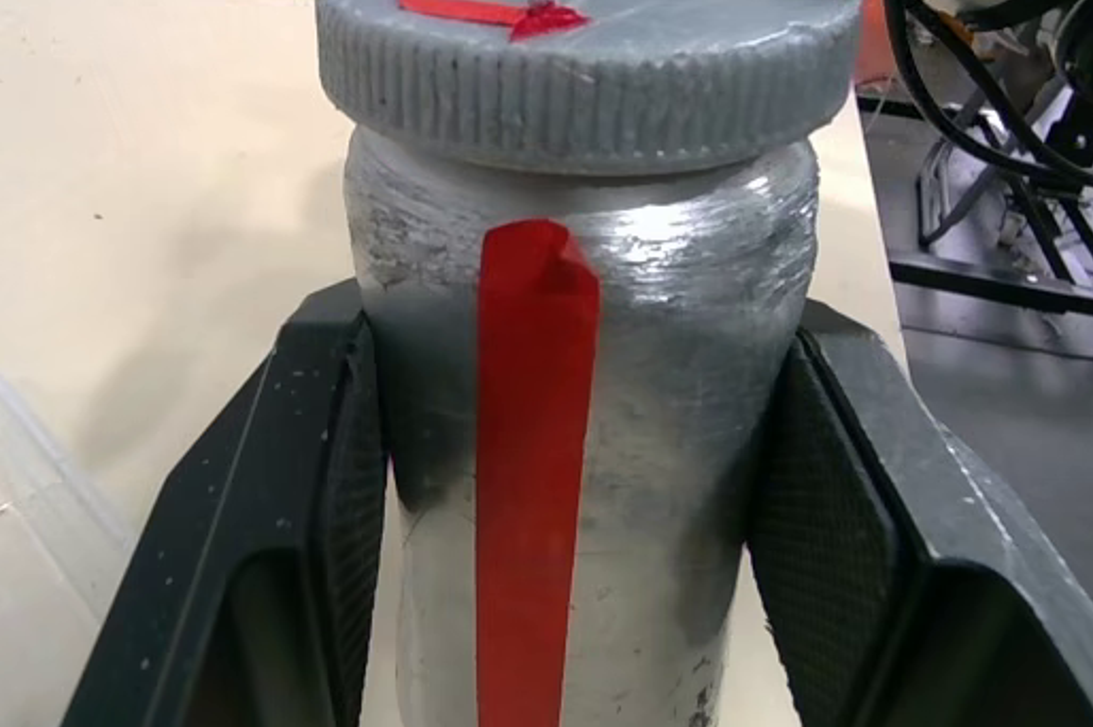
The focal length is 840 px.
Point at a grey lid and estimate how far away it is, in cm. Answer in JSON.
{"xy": [604, 45], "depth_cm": 5.9}
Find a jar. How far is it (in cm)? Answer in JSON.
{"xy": [668, 370], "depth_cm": 6.7}
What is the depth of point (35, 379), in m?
0.300
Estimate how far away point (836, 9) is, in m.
0.067
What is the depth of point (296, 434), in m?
0.066
